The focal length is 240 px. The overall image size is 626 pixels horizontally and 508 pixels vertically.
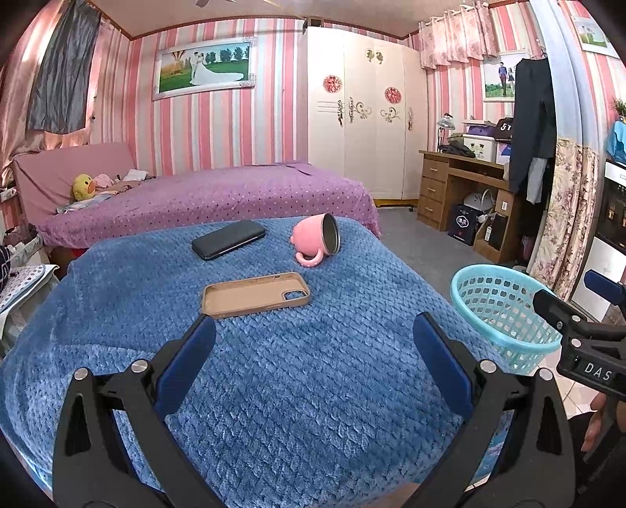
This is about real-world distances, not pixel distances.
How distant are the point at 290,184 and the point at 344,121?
1583 millimetres

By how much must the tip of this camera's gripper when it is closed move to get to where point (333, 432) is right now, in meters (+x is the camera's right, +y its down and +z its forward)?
(0.018, 0.116, 0.024)

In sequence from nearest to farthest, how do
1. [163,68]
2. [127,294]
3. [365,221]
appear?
[127,294], [365,221], [163,68]

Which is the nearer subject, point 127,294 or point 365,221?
point 127,294

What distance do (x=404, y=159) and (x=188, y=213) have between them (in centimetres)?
252.5

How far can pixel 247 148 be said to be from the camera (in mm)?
2744

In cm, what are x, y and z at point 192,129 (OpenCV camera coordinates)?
(-148.0, -146.3, 245.0)

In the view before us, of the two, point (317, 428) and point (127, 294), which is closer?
point (317, 428)

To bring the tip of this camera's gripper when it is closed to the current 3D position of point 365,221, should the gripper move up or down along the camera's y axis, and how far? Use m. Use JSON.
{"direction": "up", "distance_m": 0.175}

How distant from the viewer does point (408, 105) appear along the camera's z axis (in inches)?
94.35

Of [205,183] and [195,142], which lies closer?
[205,183]

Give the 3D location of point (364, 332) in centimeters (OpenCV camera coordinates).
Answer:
(6.0, 9.7, 26.3)

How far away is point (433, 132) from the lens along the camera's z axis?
253.2cm

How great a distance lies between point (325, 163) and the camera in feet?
8.061

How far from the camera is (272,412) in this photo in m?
0.172

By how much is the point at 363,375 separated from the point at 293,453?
0.105 m

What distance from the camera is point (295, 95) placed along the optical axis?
2.609m

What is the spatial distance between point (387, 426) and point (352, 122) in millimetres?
2687

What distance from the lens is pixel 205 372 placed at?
201 millimetres

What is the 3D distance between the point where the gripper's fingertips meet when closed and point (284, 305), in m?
0.183

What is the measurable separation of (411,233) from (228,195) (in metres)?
1.560

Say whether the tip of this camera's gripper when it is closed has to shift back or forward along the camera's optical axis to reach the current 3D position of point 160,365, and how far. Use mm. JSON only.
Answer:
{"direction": "back", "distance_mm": 67}

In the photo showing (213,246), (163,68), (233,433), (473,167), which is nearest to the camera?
(233,433)

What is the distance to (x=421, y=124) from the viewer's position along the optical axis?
99.47 inches

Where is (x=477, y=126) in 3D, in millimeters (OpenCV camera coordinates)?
(1548, -1151, 1655)

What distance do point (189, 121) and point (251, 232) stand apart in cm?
280.2

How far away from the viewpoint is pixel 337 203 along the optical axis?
3.856 ft
